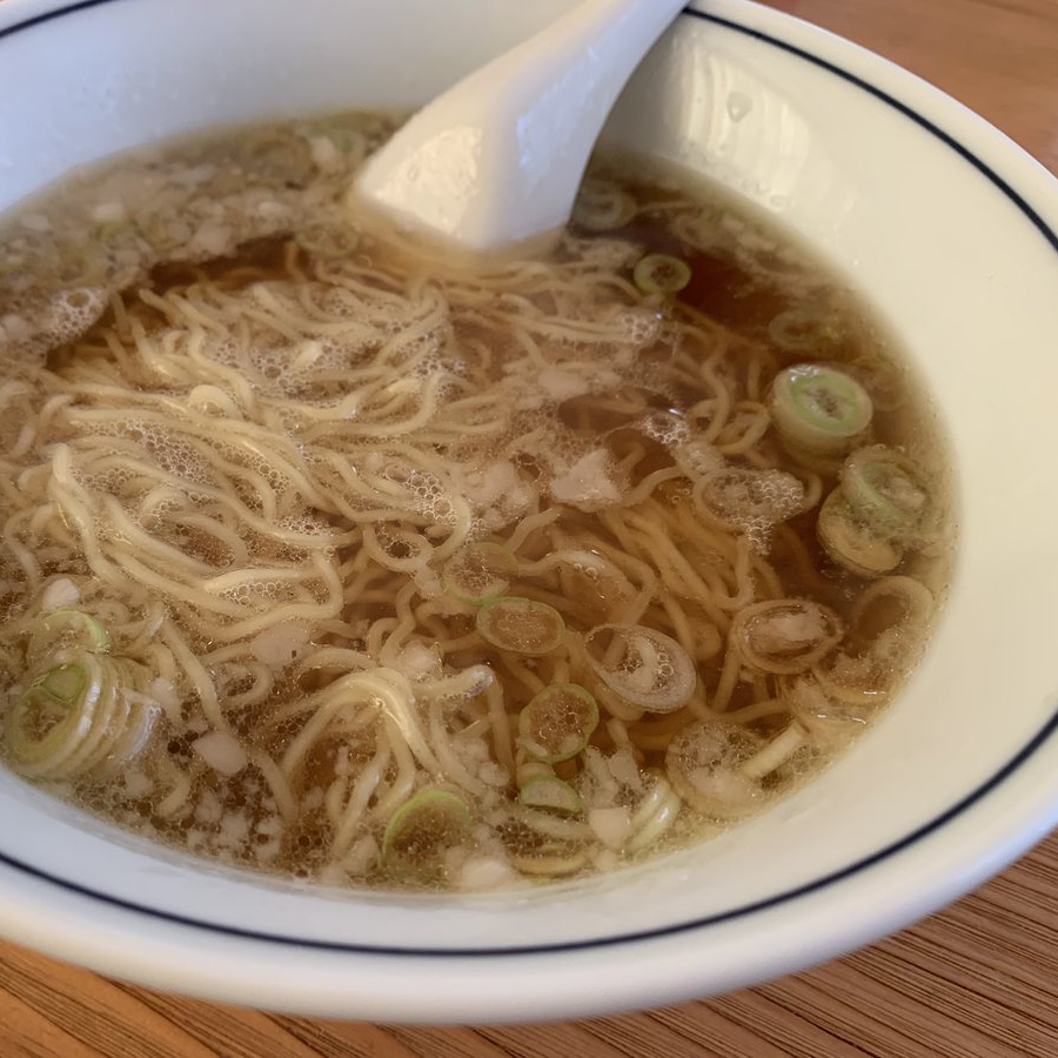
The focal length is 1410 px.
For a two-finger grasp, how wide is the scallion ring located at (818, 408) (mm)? ~15 mm
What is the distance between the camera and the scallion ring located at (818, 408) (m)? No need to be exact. ~0.20 m
